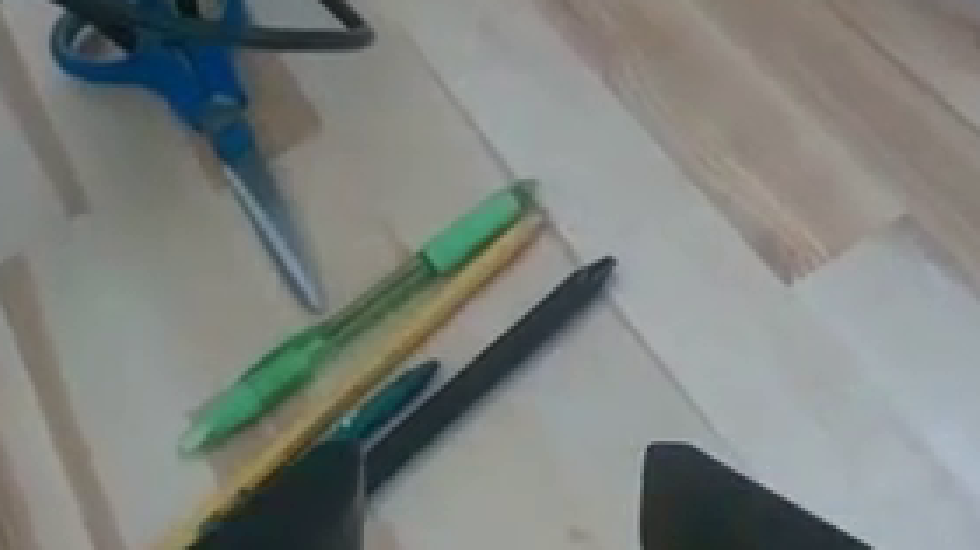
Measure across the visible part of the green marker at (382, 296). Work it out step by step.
Actual span ~ 14.2 cm
Endpoints: (181, 448), (531, 185)
Span in the image = sqrt((531 - 181)**2 + (448 - 185)**2) = 438 px
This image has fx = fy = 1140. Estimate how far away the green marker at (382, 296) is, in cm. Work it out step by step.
Depth = focal length * actual span / span in the image = 1140 * 14.2 / 438 = 37.0 cm
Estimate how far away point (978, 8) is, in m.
0.357
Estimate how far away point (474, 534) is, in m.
0.328
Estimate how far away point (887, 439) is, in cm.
31.1
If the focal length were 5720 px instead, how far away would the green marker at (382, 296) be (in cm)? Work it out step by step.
Depth = focal length * actual span / span in the image = 5720 * 14.2 / 438 = 185.4 cm
